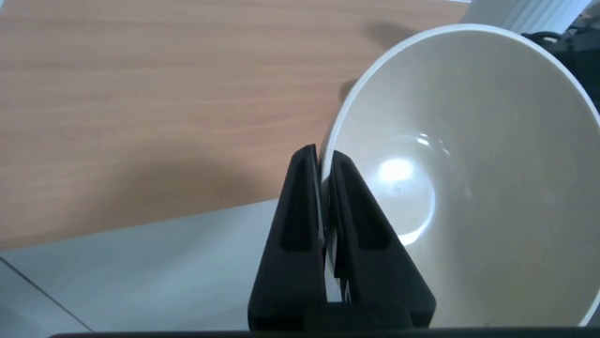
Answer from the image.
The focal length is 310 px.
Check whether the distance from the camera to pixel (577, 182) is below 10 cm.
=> no
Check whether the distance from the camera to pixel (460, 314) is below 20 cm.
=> yes
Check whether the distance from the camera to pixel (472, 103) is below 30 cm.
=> yes
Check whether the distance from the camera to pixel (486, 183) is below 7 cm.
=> no
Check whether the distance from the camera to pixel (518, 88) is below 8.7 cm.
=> no
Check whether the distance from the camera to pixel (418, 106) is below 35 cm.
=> yes
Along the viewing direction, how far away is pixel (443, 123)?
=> 16.4 cm
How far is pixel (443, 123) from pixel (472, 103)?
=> 1.6 cm
